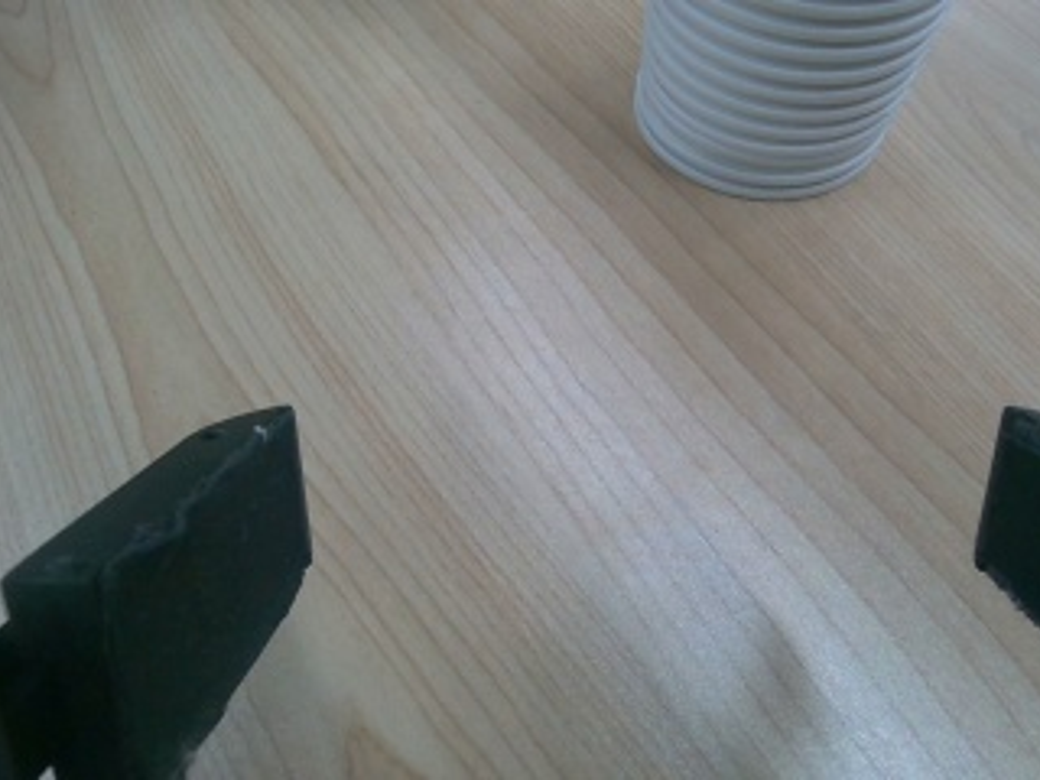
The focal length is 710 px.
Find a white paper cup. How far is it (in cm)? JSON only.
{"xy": [778, 76], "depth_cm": 16.0}
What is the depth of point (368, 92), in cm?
21.2
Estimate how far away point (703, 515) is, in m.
0.15
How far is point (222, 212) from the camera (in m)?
0.19
